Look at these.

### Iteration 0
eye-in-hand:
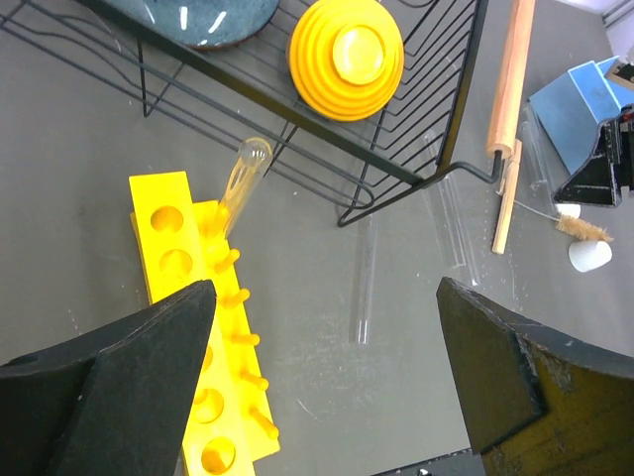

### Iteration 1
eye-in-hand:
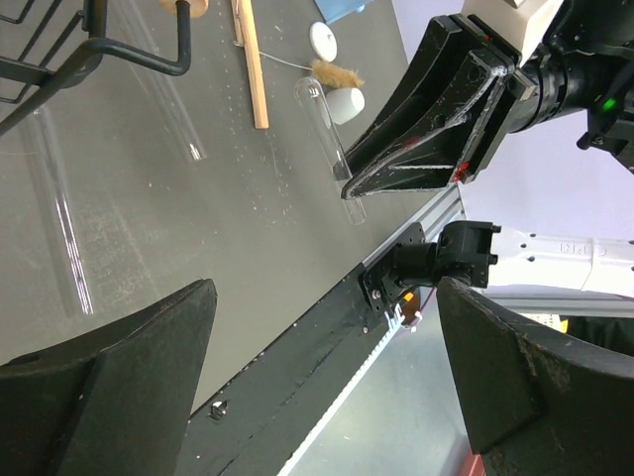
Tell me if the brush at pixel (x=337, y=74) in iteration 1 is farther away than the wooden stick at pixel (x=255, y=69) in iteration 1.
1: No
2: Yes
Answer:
2
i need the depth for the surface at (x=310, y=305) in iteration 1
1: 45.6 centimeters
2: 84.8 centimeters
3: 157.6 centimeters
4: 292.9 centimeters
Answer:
1
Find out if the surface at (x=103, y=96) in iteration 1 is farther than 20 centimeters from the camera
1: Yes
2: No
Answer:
1
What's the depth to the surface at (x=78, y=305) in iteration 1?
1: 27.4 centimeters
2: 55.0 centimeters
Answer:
1
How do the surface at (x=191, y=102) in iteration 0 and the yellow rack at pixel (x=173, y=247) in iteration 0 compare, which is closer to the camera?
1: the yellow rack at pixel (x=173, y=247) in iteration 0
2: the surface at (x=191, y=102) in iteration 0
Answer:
1
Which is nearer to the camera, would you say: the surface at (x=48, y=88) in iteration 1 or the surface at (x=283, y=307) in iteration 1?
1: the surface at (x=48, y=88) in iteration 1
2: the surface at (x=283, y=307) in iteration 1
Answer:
1
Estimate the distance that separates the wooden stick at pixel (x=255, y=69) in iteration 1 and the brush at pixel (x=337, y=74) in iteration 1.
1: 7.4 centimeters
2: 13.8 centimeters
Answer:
2
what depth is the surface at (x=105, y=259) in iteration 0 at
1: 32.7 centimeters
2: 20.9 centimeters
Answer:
1
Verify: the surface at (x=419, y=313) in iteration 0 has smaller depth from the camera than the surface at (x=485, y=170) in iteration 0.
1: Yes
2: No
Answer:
1
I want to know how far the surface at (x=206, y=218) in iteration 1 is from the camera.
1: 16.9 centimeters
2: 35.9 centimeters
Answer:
2
